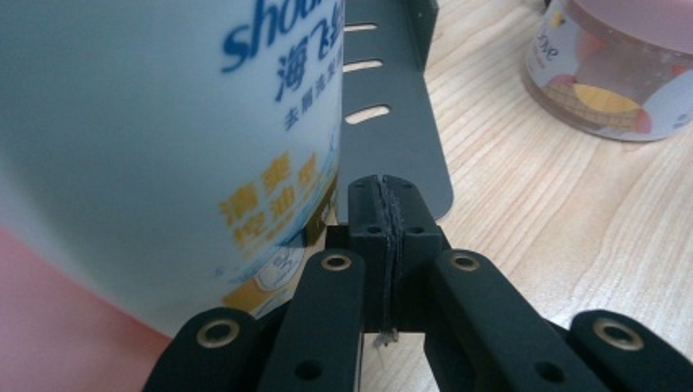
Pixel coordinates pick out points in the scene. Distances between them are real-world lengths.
Pixel [666, 160] and pixel [505, 167] sit about 8.5 centimetres from each other.
The range from the camera to pixel [411, 23] is 23.3 centimetres.
The estimated depth of pixel [577, 286] from the camera is 13.9 centimetres.
The camera sees pixel [666, 160] at a depth of 17.9 centimetres.
Measured from the camera, pixel [414, 222] is 8.3 centimetres away.
Of pixel [579, 258] and pixel [505, 167], the camera is farther from pixel [505, 167].
The depth of pixel [384, 239] is 8.0 centimetres.
